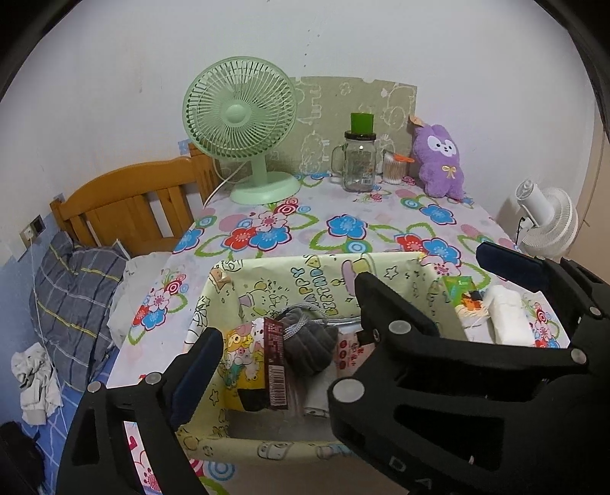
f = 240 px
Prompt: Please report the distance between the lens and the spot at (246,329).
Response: Roughly 18.1 centimetres.

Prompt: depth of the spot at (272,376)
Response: The spot at (272,376) sits about 15.4 centimetres away.

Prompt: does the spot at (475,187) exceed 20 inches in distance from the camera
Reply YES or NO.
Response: YES

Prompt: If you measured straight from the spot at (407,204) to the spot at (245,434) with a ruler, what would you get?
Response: roughly 51.1 centimetres

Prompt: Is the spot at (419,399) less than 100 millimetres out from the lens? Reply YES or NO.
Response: YES

